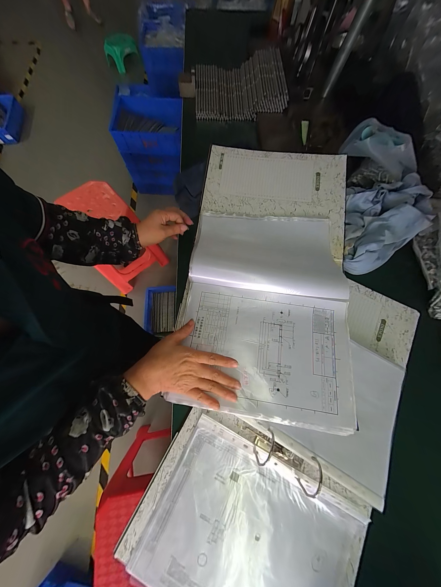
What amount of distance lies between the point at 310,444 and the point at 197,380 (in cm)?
21.8

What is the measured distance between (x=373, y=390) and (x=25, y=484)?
506 millimetres

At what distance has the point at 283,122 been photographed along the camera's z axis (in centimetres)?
59.5

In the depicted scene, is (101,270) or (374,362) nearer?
(374,362)

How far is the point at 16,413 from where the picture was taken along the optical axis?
16.9 cm

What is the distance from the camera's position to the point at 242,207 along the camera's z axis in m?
0.48

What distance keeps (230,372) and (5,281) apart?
0.30 meters

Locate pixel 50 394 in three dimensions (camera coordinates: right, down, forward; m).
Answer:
(-0.184, 0.110, 0.208)

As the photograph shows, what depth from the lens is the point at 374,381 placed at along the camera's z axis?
0.36 meters

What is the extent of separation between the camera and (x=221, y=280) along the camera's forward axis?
382 mm

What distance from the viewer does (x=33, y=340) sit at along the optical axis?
0.19 meters

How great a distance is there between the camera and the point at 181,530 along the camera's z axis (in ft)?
1.00

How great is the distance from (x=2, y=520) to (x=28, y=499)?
24 millimetres

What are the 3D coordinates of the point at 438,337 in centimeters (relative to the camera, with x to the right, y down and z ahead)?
(48.2, 9.7, 42.3)

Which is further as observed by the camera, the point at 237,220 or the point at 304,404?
the point at 237,220

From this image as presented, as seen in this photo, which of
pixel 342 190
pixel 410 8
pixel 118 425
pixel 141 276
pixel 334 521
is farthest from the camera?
pixel 141 276

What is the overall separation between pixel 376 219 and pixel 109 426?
646 mm

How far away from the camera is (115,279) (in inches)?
38.70

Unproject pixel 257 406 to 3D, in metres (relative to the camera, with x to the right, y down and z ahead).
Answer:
(0.061, 0.184, 0.311)

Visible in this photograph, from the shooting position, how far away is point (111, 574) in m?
0.51

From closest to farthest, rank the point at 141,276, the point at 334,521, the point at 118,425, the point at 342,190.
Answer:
the point at 118,425 → the point at 334,521 → the point at 342,190 → the point at 141,276

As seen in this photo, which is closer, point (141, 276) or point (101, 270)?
point (101, 270)

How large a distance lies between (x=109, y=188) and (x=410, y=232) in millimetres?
1047
